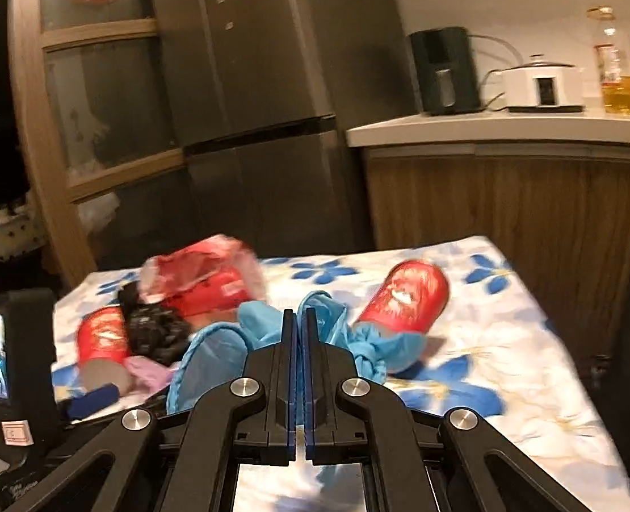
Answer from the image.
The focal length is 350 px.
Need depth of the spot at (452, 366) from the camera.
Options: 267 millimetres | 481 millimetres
267 millimetres
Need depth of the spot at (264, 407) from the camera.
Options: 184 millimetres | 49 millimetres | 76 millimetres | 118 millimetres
76 millimetres
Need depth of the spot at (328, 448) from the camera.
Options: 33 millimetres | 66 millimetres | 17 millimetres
66 millimetres
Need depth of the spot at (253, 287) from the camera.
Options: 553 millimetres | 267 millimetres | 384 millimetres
384 millimetres
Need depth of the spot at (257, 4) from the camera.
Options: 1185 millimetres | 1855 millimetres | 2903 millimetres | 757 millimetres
757 millimetres
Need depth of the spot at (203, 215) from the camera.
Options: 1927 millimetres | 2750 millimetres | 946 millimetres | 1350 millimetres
1350 millimetres
